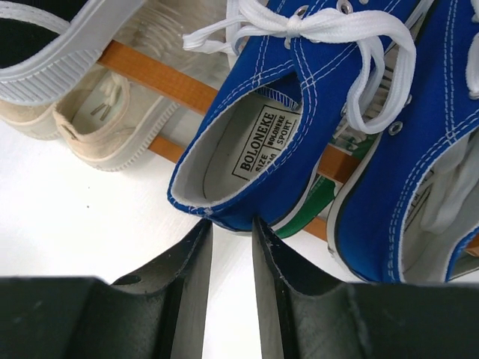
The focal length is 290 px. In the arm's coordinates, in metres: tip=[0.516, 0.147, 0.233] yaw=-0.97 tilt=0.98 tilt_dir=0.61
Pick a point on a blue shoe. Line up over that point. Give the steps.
Blue shoe: pixel (403, 221)
Spot straight below the gripper: (232, 221)
Gap right in the image ≈ 0.076 m
Gap up in the image ≈ 0.001 m
Image right, in the arm's axes = (cos(yaw), sin(yaw)) = (cos(-0.97), sin(-0.97)) = (0.565, -0.825)
Image up, in the arm's axes = (-sin(yaw), cos(yaw)) = (0.825, 0.565)
Move = gap right × image right + gap up × image up = 0.076 × (0.565, -0.825) + 0.001 × (0.825, 0.565) = (0.044, -0.062) m
Goal = tip + move = (0.516, 0.147) + (0.044, -0.062) = (0.560, 0.085) m
Distance to move = √(0.044² + (-0.062)²) = 0.076 m
Lined up before moving (within 0.02 m)? 0.076 ≥ 0.02, so no
